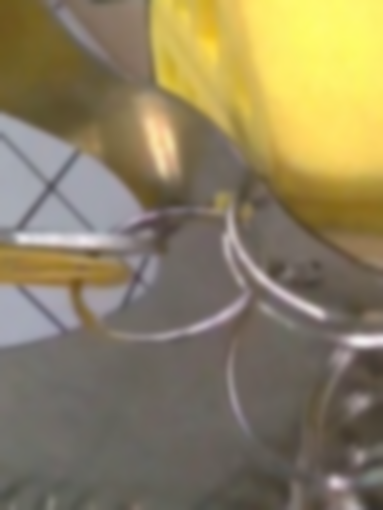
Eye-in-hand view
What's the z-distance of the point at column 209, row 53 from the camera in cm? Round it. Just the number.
8

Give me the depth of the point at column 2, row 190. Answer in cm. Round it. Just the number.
53

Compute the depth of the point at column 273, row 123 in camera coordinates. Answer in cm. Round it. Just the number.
7

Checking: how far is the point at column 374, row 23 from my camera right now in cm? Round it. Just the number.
7

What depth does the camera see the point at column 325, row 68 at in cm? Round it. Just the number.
7

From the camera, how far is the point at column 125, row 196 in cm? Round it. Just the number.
64

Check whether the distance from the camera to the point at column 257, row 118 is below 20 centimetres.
Yep.

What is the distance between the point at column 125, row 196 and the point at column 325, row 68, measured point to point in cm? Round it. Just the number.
58

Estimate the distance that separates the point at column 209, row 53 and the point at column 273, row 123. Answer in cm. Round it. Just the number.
2

